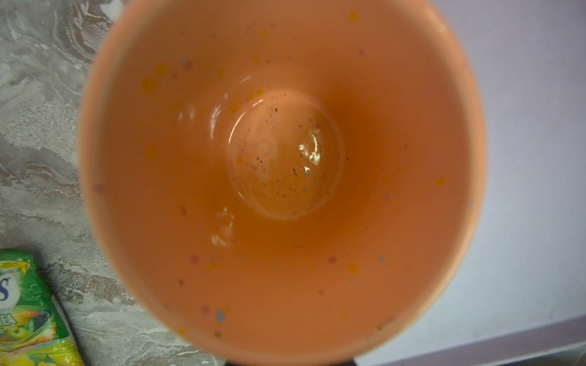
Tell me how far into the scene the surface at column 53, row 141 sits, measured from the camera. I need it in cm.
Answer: About 19.0 cm from the camera.
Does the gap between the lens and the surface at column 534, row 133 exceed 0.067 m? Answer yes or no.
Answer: Yes
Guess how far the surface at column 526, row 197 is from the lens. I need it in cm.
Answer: The surface at column 526, row 197 sits about 13.9 cm away.
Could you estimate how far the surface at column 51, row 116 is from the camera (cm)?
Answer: The depth is 18.6 cm.
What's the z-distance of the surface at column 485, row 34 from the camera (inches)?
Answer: Depth: 5.0 in.
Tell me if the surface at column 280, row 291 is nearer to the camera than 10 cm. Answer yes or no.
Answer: Yes
